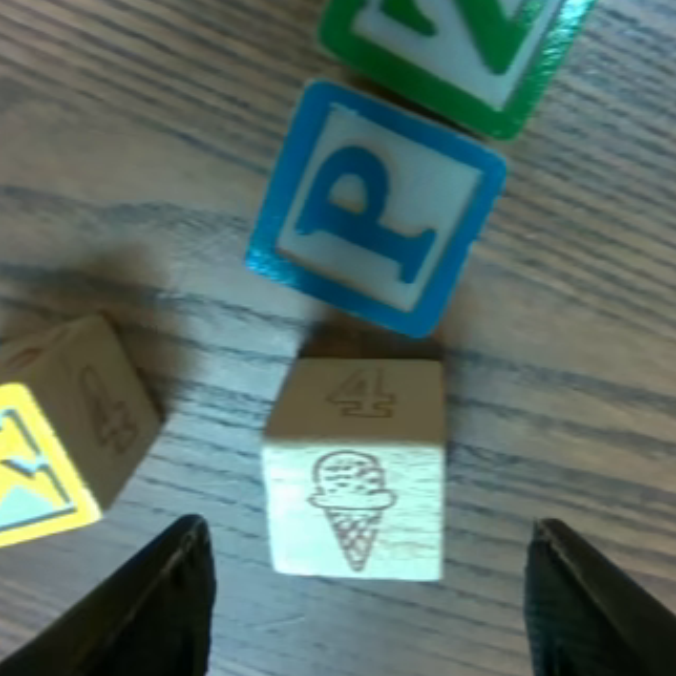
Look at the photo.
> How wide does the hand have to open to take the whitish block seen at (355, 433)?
2.9cm.
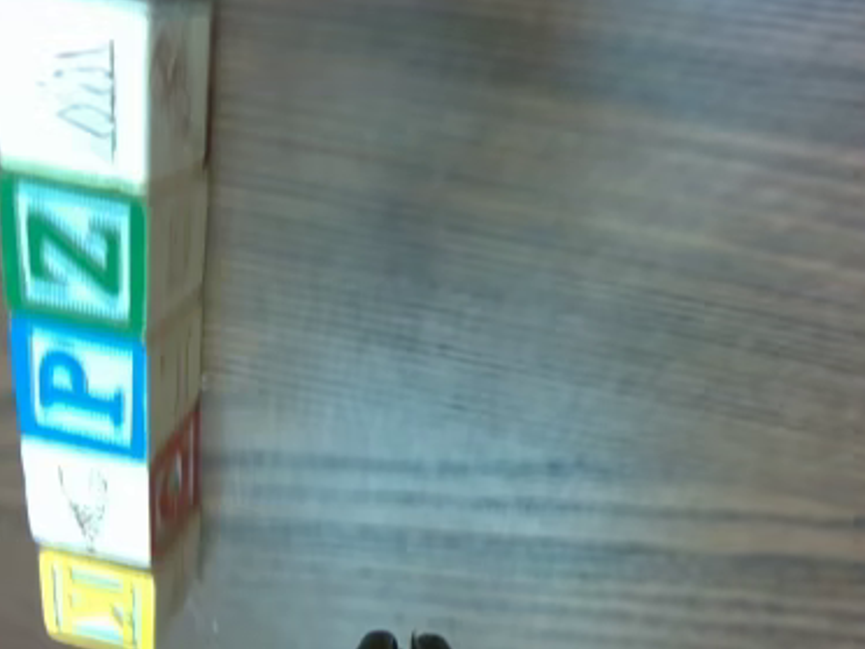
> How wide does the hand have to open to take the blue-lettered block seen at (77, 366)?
2.9cm.
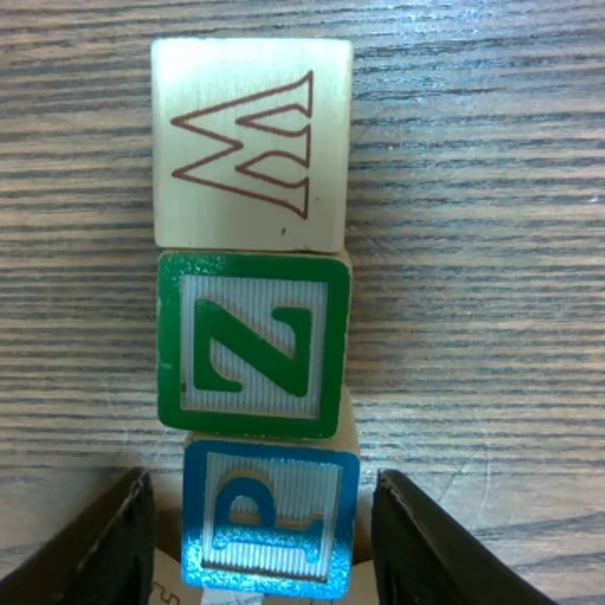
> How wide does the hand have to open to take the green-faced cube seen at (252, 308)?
3.0cm.
